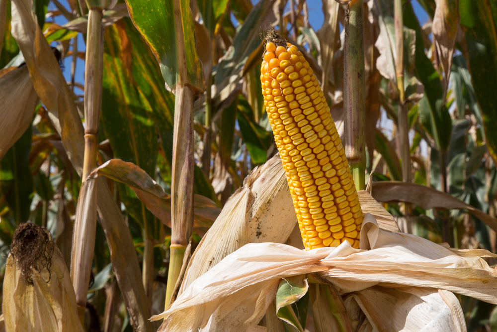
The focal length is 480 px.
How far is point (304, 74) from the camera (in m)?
0.37
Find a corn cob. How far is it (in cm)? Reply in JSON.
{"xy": [309, 149], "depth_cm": 38.0}
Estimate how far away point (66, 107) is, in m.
0.56
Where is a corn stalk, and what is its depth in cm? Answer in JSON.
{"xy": [90, 161], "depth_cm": 51.8}
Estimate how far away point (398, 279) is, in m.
0.37
